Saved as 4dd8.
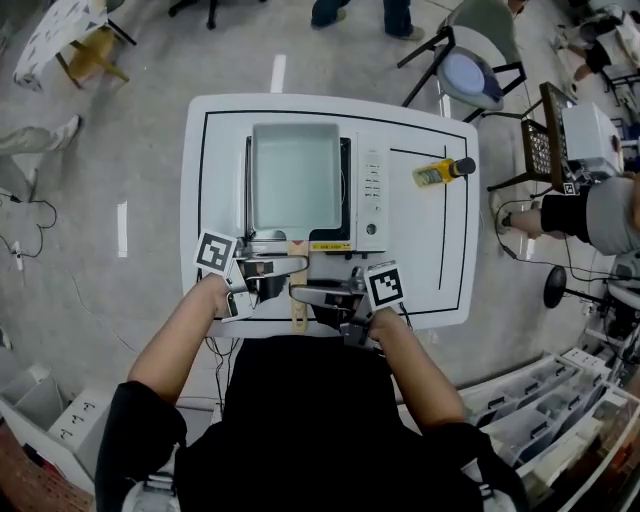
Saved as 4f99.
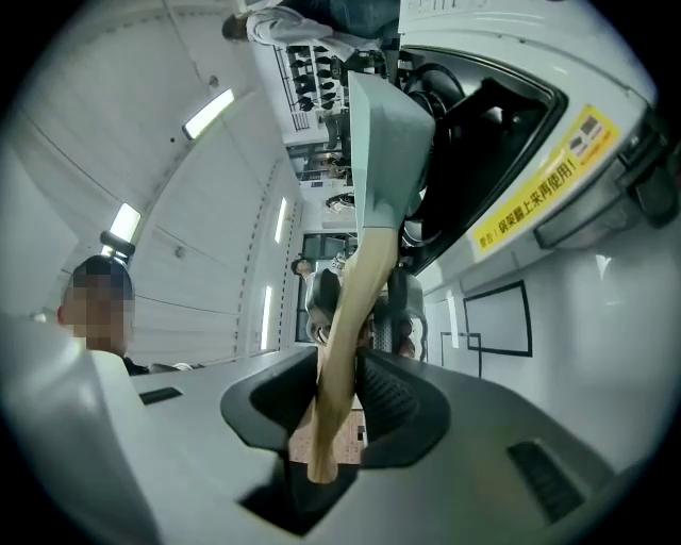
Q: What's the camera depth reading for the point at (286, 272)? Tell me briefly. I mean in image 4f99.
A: Roughly 435 cm from the viewpoint.
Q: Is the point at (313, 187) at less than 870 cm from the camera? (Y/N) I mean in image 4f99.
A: Y
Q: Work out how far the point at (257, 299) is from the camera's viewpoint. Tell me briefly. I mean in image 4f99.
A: 284 cm from the camera.
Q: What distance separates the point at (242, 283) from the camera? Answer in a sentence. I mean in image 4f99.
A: The depth is 262 cm.
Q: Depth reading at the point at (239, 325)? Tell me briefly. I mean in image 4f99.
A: 243 cm from the camera.
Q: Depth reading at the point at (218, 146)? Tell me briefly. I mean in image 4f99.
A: About 175 cm from the camera.
